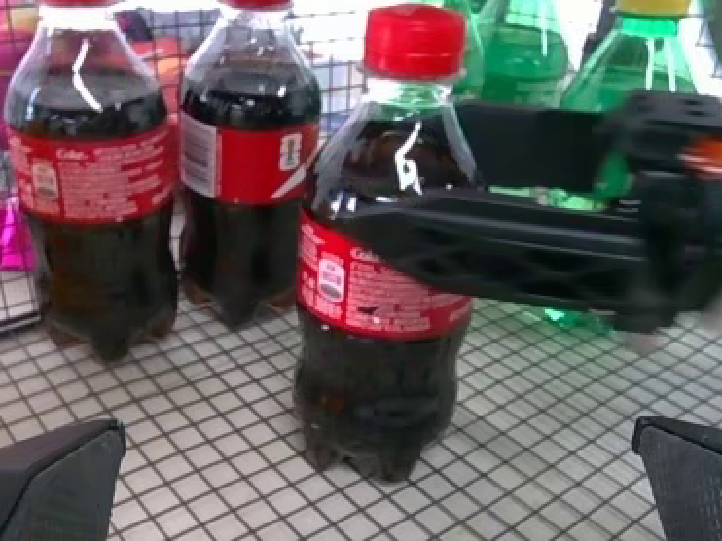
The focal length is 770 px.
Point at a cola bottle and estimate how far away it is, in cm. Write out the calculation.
Location: (382, 335)
Endpoints: (370, 473), (404, 5)
Size in the image = sqrt((404 - 370)^2 + (473 - 5)^2) = 469 px
Actual size ≈ 16.1 cm
Depth = focal length * actual size / size in the image = 770 * 16.1 / 469 = 26.4 cm
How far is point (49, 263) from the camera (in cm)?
31.0
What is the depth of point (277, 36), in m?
0.317
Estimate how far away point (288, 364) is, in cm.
35.2
